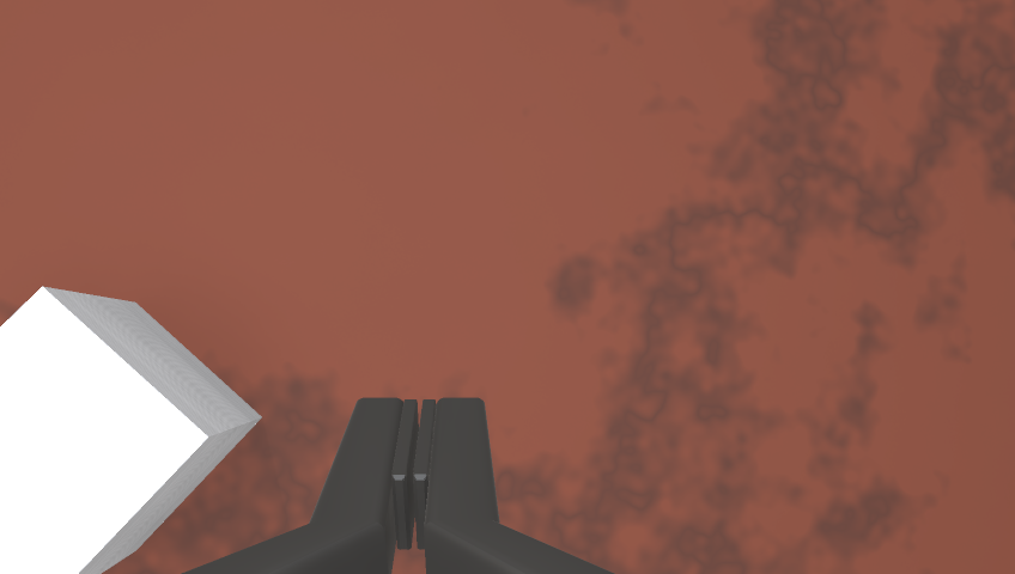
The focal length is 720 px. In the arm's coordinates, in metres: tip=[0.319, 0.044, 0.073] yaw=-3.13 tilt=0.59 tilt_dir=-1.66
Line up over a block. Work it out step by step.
Block: at (101, 431)
Where the gripper would land: (429, 390)
Gap right in the image ≈ -0.080 m
Gap up in the image ≈ -0.007 m
Image right, in the arm's axes = (cos(yaw), sin(yaw)) = (cos(-3.13), sin(-3.13)) = (-1.000, -0.012)
Image up, in the arm's axes = (-sin(yaw), cos(yaw)) = (0.012, -1.000)
Move = gap right · image right + gap up · image up = -0.080 · (-1.000, -0.012) + (-0.007) · (0.012, -1.000) = (0.080, 0.008) m
New position = tip + move = (0.319, 0.044) + (0.080, 0.008) = (0.399, 0.052) m
Length of the move = √(0.080² + 0.008²) = 0.080 m
Lined up before the move (within 0.02 m)? 0.080 ≥ 0.02, so no
